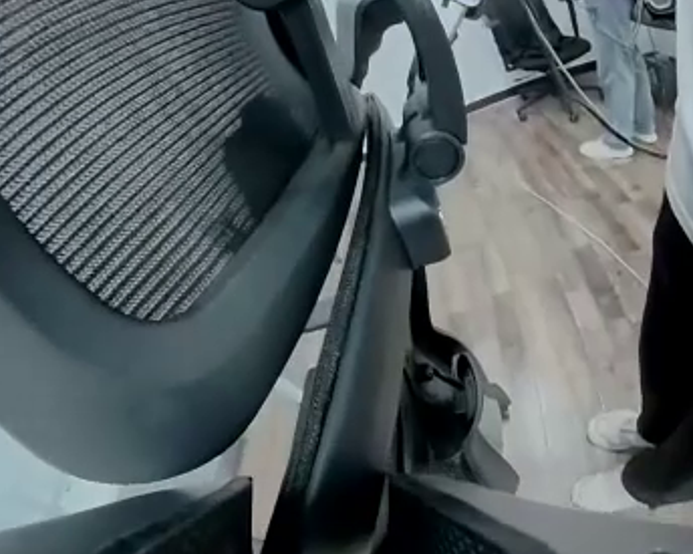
<question>Pixel (500, 186) or pixel (498, 232), which one's closer?</question>
<answer>Pixel (498, 232).</answer>
<question>Out of pixel (548, 353) and pixel (599, 212), which is closer in?</question>
<answer>Pixel (548, 353).</answer>
<question>How far into the scene is pixel (528, 214), counting from the camera? [metres] Round it.</question>
<answer>1.3 m.</answer>
<question>Estimate depth: pixel (559, 361). [metres] Round it.</question>
<answer>0.9 m.</answer>
<question>How far from pixel (559, 361) is pixel (472, 260)? [metres] Round it.</question>
<answer>0.6 m.</answer>
<question>need distance pixel (498, 232) to pixel (548, 353)
[metres] Round it.</question>
<answer>0.7 m.</answer>
<question>What's the z-distance of pixel (472, 260) from the camera? [metres] Round it.</question>
<answer>1.3 m.</answer>
<question>how far is pixel (528, 214) from pixel (599, 212) in real life
[metres] Round it.</question>
<answer>0.3 m.</answer>
